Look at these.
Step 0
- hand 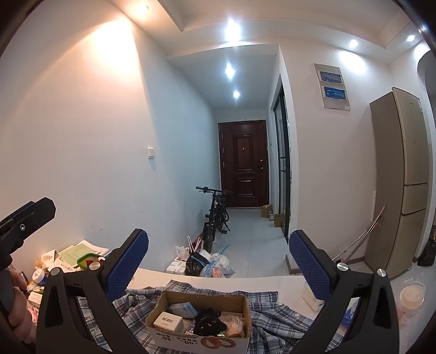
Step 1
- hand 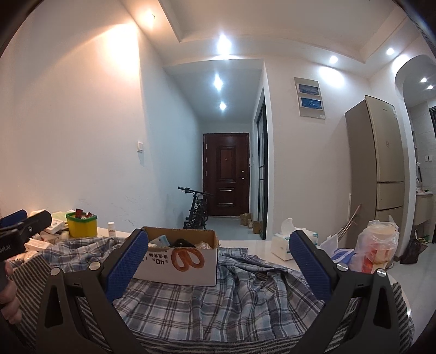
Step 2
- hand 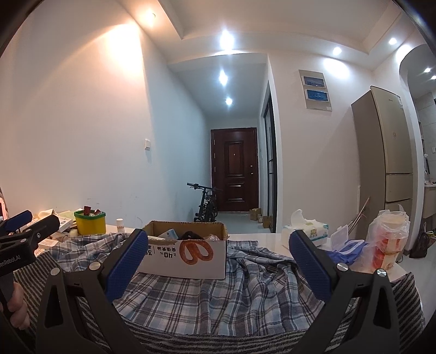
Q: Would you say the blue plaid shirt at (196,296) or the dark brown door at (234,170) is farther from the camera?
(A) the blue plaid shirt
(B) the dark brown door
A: B
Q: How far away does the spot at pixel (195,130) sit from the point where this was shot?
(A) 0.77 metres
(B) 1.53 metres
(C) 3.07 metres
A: C
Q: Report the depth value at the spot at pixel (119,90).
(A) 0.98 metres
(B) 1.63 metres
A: A
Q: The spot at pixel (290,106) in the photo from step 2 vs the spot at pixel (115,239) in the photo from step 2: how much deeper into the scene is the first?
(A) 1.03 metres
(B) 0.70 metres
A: A
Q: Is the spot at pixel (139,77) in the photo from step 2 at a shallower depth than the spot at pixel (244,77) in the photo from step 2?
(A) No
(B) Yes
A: B
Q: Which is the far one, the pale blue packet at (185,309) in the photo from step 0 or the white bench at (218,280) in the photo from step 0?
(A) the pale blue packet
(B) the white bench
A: B
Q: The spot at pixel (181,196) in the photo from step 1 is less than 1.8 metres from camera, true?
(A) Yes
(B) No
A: B
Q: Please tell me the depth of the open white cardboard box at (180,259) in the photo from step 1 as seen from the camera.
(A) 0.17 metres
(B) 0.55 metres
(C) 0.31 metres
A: C
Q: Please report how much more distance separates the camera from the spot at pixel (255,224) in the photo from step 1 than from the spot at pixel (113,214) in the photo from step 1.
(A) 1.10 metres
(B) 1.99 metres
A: B
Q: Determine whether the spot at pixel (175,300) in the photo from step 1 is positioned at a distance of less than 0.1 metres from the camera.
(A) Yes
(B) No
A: B
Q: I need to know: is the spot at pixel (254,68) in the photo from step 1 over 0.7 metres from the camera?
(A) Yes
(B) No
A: A
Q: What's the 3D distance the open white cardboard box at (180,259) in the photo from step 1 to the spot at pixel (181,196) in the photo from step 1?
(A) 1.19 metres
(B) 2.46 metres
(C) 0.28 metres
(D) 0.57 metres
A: B
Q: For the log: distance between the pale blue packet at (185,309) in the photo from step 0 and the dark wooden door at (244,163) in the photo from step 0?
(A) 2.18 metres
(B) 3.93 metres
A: B
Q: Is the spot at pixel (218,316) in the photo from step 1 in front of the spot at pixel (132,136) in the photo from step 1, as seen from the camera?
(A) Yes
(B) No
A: A
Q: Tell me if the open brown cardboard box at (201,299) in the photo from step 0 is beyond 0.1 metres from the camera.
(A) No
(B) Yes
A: B
